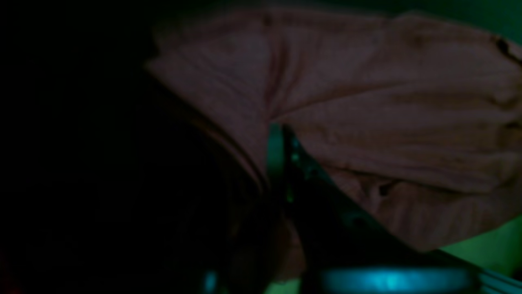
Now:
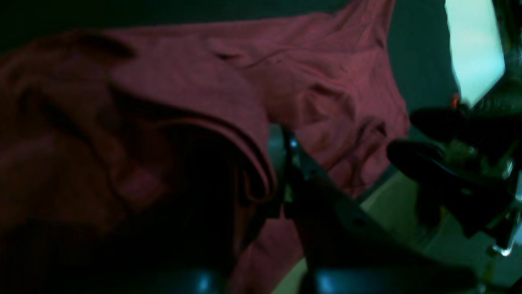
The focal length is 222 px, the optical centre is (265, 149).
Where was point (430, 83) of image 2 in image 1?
out of view
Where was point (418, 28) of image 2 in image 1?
out of view
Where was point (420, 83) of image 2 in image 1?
out of view
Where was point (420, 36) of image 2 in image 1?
out of view
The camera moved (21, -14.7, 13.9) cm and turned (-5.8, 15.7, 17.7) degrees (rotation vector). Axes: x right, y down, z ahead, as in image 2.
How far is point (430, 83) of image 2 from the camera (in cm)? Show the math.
Same point in image 1: out of view, so can't triangulate
Depth: about 40.5 cm
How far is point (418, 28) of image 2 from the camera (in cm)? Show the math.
Same point in image 1: out of view, so can't triangulate
Depth: about 36.9 cm
